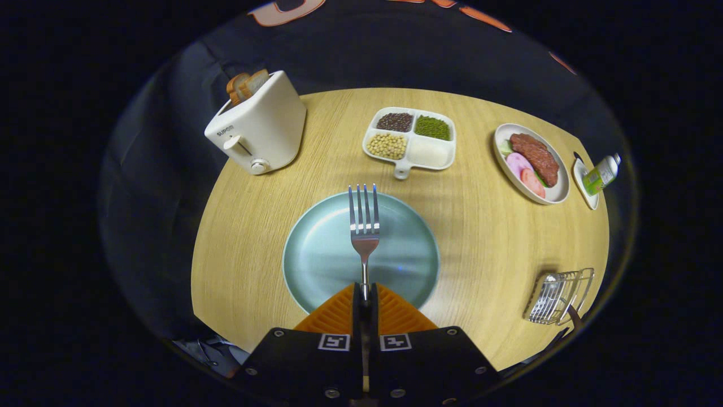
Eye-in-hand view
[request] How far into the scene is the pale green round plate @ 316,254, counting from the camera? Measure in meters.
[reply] 0.253 m
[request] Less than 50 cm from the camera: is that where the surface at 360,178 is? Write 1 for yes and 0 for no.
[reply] 1
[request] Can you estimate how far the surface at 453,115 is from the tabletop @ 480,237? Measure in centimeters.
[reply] 33.1 cm
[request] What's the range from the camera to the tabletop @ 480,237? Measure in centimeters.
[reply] 23.4 cm
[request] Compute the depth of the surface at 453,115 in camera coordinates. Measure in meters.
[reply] 0.350 m
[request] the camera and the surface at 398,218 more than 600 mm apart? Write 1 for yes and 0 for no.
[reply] 0
